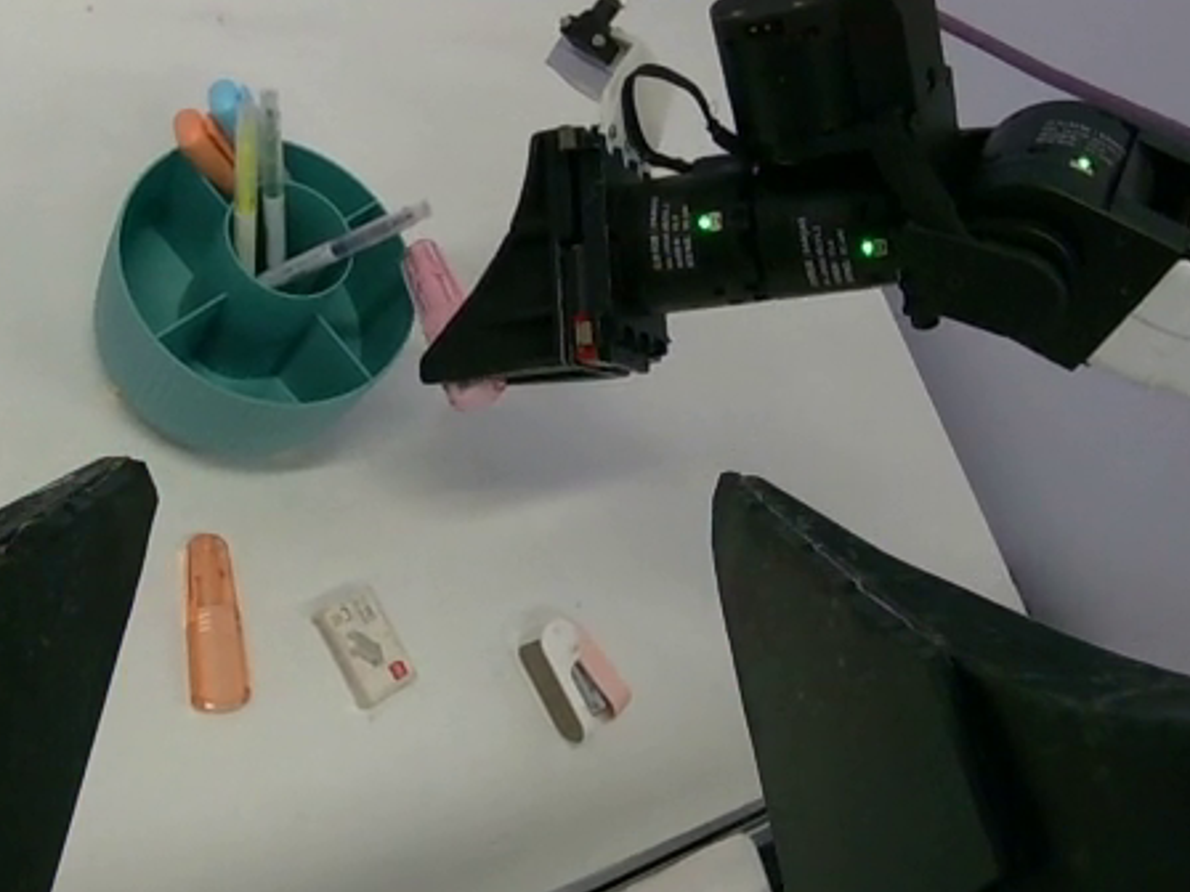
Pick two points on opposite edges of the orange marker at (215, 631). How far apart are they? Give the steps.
Real size ≈ 8.7 cm
Edges: (208, 533), (221, 713)
Size in pixels = √((221 − 208)² + (713 − 533)²) = 180 px
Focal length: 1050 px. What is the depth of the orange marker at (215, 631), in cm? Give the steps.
Depth = focal length × real size / size in pixels = 1050 × 8.7 / 180 = 50.8 cm
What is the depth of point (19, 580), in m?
0.11
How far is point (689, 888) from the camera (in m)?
0.57
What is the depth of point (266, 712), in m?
0.51
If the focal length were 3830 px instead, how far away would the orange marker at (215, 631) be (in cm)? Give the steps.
Depth = focal length × real size / size in pixels = 3830 × 8.7 / 180 = 185.1 cm
